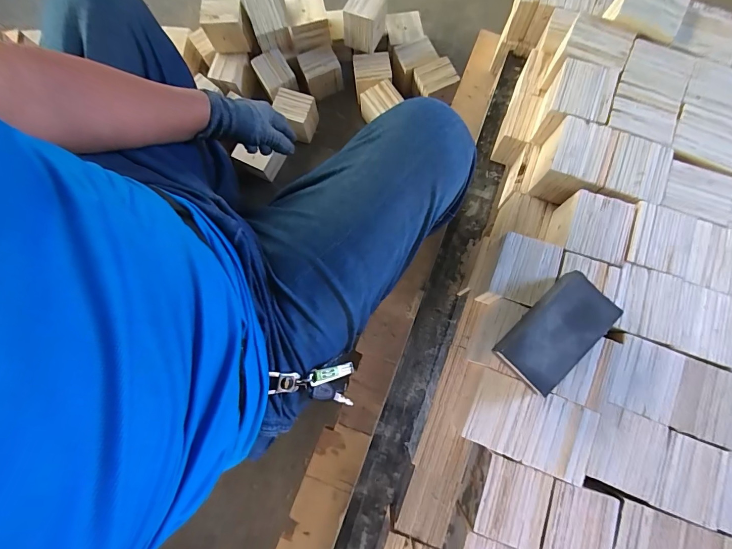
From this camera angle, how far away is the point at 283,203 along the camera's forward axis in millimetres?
483

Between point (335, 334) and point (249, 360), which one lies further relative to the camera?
point (335, 334)

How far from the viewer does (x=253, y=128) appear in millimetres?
568

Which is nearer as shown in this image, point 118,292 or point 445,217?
point 118,292

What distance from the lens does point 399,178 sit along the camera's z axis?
1.367ft

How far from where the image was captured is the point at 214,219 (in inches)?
15.75

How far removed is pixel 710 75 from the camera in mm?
539

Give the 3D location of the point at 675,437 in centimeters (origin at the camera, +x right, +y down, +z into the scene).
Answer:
(37.8, 19.7, 45.0)

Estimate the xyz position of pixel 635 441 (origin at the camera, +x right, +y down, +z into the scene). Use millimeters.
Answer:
(328, 202, 451)

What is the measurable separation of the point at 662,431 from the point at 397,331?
0.410 m

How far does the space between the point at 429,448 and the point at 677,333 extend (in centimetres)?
36.2

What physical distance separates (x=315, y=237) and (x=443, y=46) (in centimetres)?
93.2

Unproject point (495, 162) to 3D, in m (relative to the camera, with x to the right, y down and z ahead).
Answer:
(0.251, -0.217, 0.711)

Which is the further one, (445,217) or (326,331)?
(445,217)

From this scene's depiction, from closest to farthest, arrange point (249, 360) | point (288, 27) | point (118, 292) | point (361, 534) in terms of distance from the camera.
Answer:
point (118, 292) < point (249, 360) < point (361, 534) < point (288, 27)

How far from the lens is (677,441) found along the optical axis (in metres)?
0.449

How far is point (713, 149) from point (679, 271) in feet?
0.638

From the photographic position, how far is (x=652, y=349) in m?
0.468

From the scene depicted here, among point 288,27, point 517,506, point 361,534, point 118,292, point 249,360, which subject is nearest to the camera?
point 118,292

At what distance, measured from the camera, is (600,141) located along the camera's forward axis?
0.527 metres

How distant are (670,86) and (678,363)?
40.2cm

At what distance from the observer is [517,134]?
0.628 metres

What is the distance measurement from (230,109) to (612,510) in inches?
28.41
